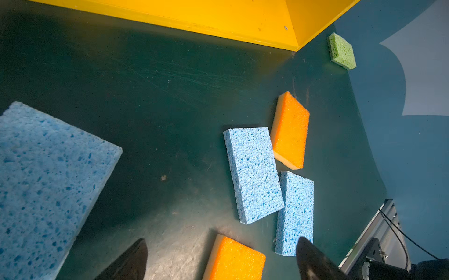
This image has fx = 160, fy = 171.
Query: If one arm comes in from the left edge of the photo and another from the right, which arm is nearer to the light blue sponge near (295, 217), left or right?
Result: Right
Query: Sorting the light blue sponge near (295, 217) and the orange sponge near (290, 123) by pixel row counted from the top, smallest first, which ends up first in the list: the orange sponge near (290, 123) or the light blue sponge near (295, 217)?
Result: The orange sponge
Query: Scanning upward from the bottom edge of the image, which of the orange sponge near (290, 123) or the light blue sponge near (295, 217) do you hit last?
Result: The orange sponge
